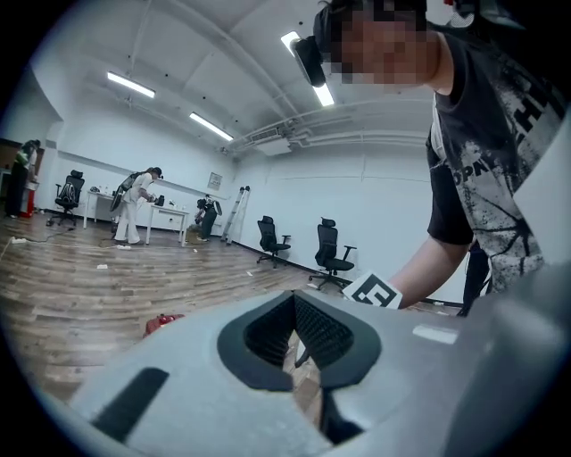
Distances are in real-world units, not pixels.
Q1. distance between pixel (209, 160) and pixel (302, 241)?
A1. 429 centimetres.

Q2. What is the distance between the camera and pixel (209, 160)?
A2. 413 centimetres.

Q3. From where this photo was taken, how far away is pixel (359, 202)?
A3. 253 centimetres.

